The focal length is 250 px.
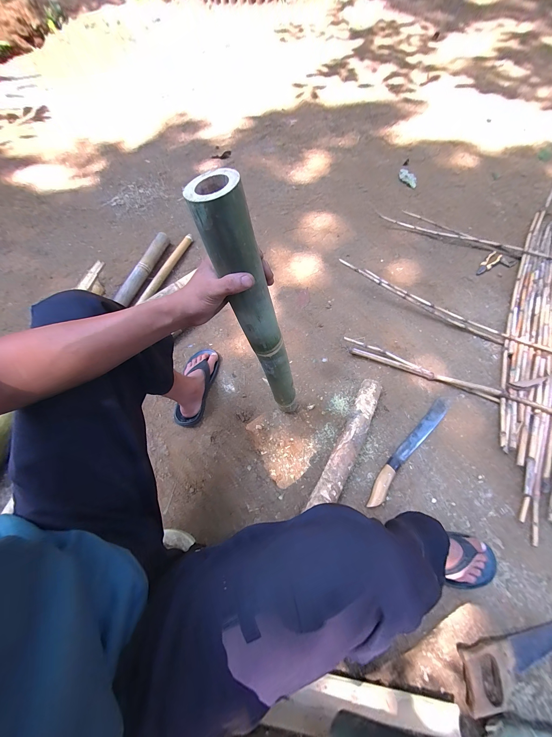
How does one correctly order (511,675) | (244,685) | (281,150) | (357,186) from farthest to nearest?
1. (281,150)
2. (357,186)
3. (511,675)
4. (244,685)

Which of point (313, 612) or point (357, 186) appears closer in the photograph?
point (313, 612)

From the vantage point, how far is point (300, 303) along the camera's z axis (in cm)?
104.3

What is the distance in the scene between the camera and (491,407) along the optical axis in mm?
837

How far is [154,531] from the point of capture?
1.345ft

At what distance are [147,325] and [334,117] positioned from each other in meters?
2.41

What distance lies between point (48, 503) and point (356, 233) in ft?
4.74

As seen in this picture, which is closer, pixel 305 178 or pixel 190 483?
pixel 190 483

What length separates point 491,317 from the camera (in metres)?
0.99

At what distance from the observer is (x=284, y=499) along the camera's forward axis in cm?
69.5

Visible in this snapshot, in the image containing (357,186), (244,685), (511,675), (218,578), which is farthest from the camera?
(357,186)

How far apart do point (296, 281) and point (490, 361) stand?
2.629ft

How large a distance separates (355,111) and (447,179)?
100.3cm

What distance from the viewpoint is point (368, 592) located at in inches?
10.39

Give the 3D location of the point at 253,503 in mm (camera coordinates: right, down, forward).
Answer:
(-61, 371, 697)

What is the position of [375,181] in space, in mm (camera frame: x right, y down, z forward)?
(565, -1061, 1438)

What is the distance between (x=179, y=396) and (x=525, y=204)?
1.93m

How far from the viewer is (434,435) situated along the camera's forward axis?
785 millimetres

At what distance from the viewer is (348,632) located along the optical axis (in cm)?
26.2

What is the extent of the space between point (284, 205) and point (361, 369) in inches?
40.58

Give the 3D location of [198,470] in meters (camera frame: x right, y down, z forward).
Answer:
(-0.229, 0.299, 0.744)

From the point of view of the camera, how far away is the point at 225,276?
314mm

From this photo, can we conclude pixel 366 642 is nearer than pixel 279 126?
Yes
